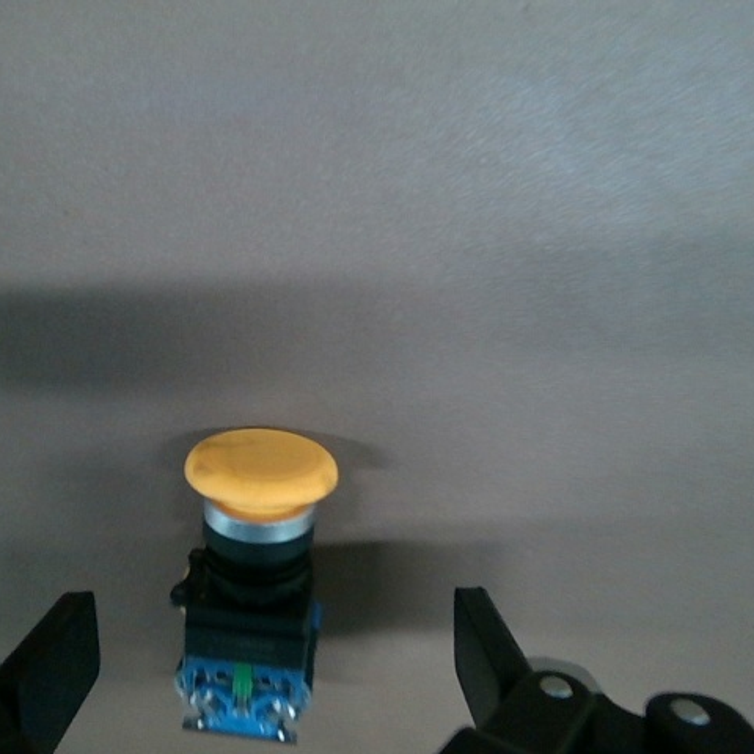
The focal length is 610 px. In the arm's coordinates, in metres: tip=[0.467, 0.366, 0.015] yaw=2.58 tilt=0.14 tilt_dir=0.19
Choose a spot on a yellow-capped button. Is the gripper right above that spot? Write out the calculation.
Yellow-capped button: at (253, 578)
Spot straight below the gripper: (276, 600)
Offset right in the image ~ -0.005 m
Offset up in the image ~ 0.011 m
Image right, in the arm's axes = (cos(yaw), sin(yaw)) = (cos(2.58), sin(2.58)) = (-0.846, 0.533)
Image up, in the arm's axes = (-sin(yaw), cos(yaw)) = (-0.533, -0.846)
Move = offset right * image right + offset up * image up = -0.005 * (-0.846, 0.533) + 0.011 * (-0.533, -0.846) = (-0.002, -0.012) m
Target = tip + move = (0.467, 0.366) + (-0.002, -0.012) = (0.465, 0.354) m
Length of the move = sqrt((-0.002)**2 + (-0.012)**2) = 0.012 m
Lined up (within 0.02 m)? 0.012 < 0.02, so yes
